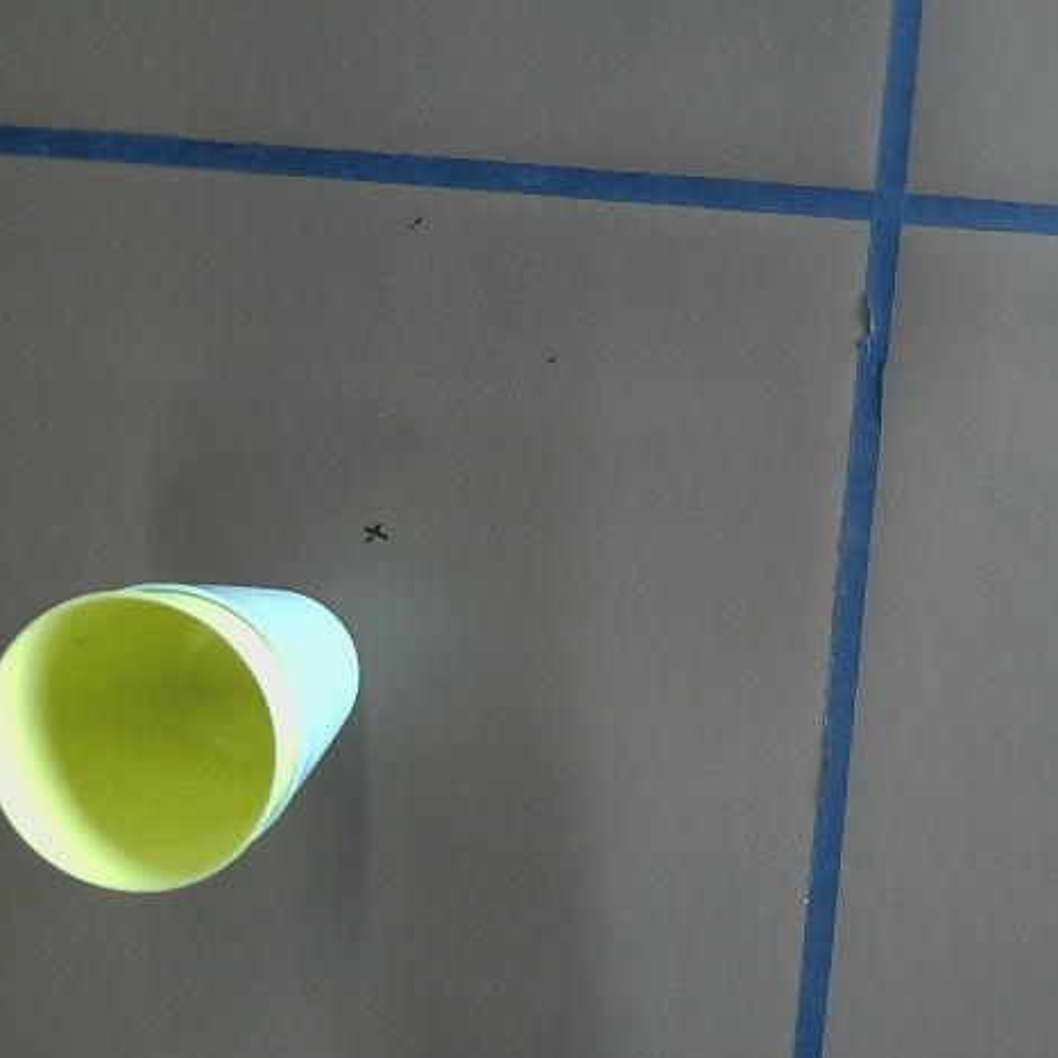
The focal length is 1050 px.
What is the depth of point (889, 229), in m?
0.353
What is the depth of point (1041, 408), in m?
0.357
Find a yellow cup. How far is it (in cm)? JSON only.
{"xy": [139, 739], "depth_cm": 32.0}
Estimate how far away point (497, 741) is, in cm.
36.3
